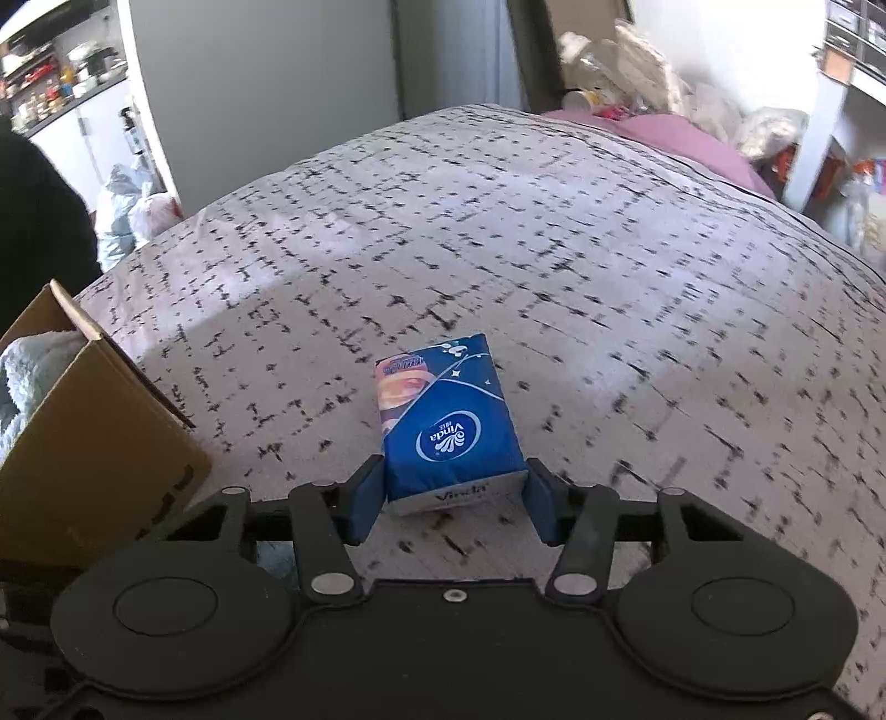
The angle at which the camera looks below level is 46°.
